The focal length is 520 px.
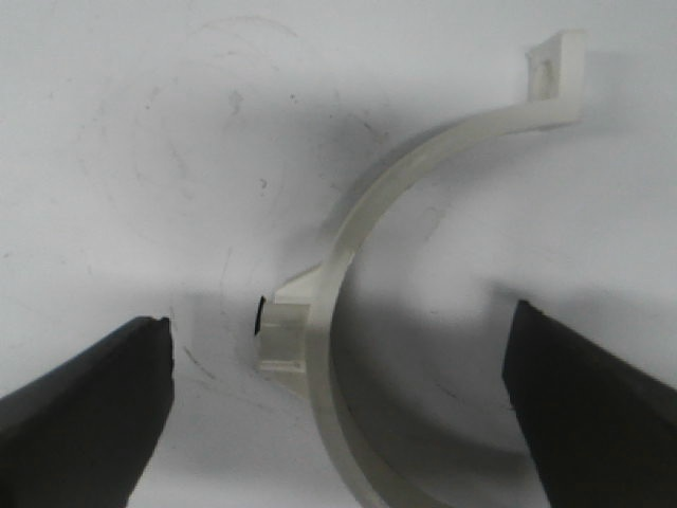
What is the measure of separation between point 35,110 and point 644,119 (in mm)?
157

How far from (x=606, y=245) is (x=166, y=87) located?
121 mm

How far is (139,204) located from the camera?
0.14 metres

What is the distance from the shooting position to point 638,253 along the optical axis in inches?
5.34

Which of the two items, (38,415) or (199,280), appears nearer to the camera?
(38,415)

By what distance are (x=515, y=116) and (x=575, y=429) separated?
6.9 centimetres

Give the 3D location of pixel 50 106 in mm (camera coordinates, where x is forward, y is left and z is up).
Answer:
(136, 75, 32)

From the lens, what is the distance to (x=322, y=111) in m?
0.14

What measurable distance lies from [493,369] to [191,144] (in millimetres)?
99

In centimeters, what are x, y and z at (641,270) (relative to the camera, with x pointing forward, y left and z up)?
(13.6, -7.8, -1.0)

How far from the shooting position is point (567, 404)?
0.10 m

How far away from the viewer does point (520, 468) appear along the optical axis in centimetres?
14.0

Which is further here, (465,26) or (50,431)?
(465,26)

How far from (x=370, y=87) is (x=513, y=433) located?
99 millimetres

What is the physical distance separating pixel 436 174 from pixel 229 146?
5.5cm

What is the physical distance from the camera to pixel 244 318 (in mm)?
139

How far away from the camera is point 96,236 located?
0.452ft

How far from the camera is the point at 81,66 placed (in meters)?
0.14

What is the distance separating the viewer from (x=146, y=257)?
0.453ft

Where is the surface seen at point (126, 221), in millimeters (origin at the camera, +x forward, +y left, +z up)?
(137, 56, 2)

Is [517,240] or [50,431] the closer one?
[50,431]
